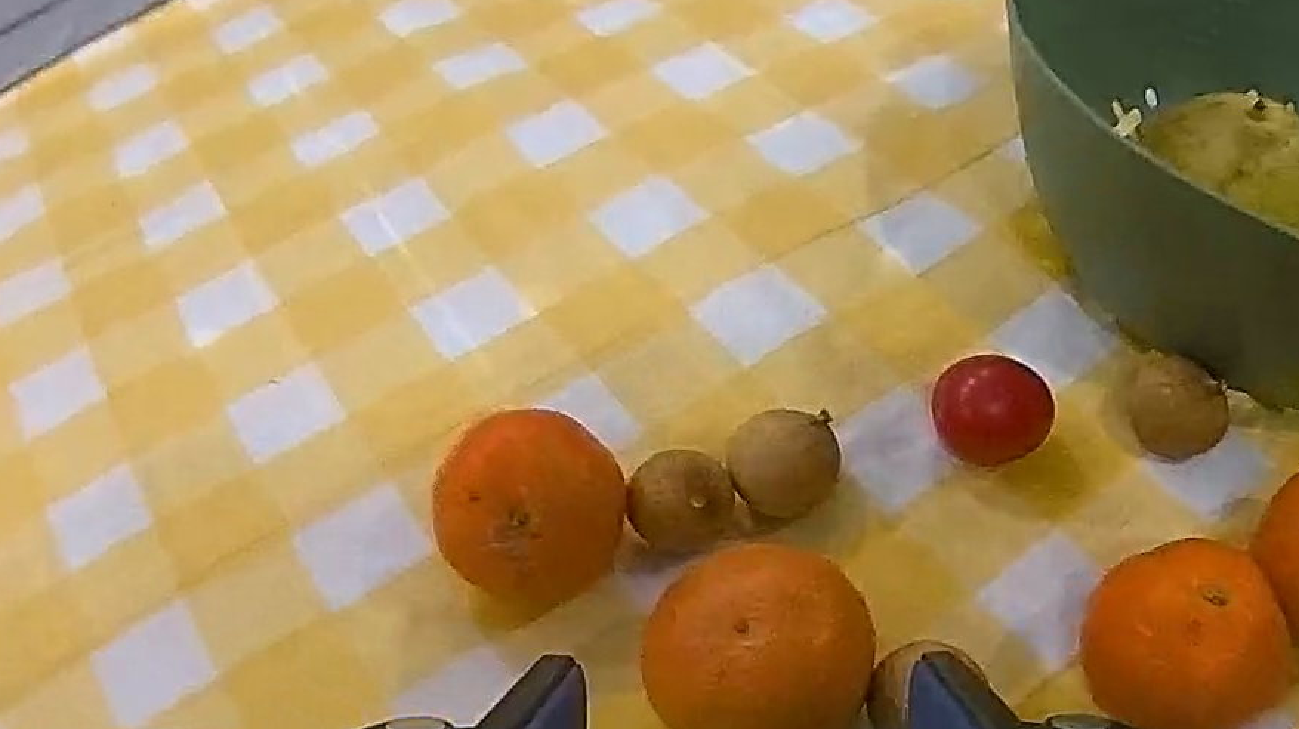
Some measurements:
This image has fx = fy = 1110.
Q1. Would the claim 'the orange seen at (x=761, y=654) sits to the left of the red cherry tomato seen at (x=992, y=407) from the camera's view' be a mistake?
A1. no

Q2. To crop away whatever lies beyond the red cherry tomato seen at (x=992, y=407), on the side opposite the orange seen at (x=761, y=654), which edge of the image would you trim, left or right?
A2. right

